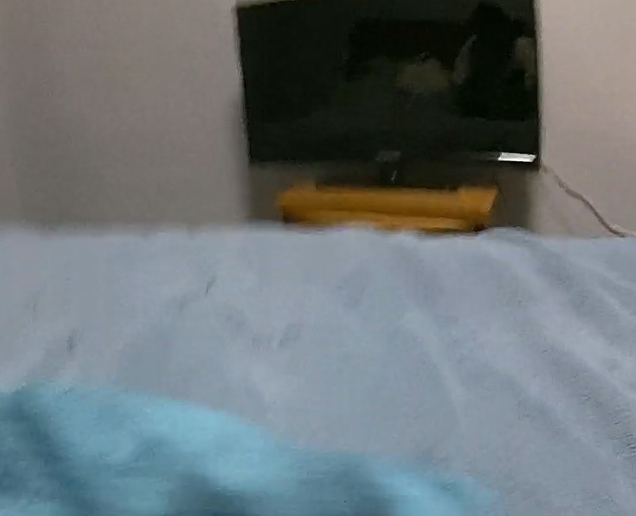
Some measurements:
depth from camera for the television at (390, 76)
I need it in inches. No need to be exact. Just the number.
66
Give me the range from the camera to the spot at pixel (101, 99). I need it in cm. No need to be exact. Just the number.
218
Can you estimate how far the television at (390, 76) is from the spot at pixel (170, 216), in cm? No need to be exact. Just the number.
99
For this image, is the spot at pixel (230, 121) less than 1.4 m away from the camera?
No.
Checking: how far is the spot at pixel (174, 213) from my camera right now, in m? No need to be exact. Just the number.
2.20
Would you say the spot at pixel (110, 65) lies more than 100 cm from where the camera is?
Yes.
